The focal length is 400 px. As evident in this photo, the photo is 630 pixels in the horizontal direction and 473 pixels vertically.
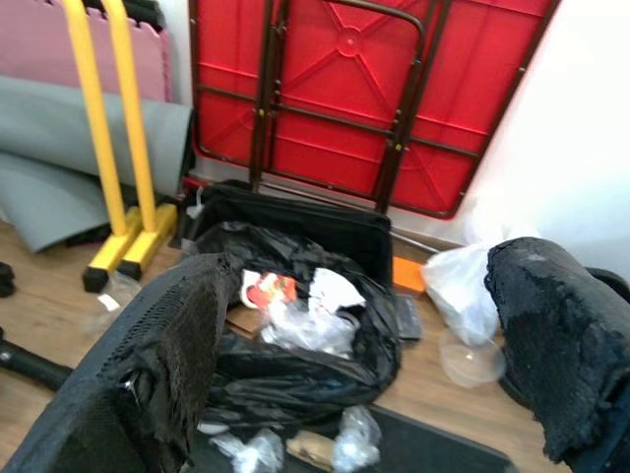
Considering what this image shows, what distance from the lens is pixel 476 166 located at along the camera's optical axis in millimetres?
1129

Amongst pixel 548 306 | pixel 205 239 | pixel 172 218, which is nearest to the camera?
pixel 548 306

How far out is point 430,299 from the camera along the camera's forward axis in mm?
1261

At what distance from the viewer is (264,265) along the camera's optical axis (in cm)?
100.7

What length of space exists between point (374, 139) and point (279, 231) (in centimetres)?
39.1

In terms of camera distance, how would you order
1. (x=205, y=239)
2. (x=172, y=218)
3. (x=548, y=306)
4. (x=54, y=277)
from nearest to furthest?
1. (x=548, y=306)
2. (x=205, y=239)
3. (x=54, y=277)
4. (x=172, y=218)

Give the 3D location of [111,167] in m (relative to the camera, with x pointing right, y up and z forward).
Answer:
(-0.530, 0.174, 1.043)

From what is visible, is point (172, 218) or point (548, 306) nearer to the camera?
point (548, 306)

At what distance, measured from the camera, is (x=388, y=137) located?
3.708ft

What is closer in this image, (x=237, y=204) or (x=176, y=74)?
(x=237, y=204)

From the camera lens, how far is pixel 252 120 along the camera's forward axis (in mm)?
1200

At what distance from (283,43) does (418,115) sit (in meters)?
0.405

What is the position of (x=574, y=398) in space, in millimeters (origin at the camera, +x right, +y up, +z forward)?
(44, -28, 68)

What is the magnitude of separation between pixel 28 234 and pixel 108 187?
244 millimetres

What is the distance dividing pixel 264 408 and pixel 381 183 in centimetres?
69.4

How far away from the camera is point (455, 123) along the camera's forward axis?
1.086m

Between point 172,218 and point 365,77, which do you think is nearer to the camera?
point 365,77

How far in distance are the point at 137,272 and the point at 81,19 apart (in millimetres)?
623

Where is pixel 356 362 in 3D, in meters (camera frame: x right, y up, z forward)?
(0.084, -0.259, 0.812)

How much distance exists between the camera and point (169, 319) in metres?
0.069

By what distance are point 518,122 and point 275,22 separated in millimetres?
702

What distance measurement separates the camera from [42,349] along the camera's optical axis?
93.4cm

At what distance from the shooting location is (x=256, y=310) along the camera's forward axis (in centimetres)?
93.8
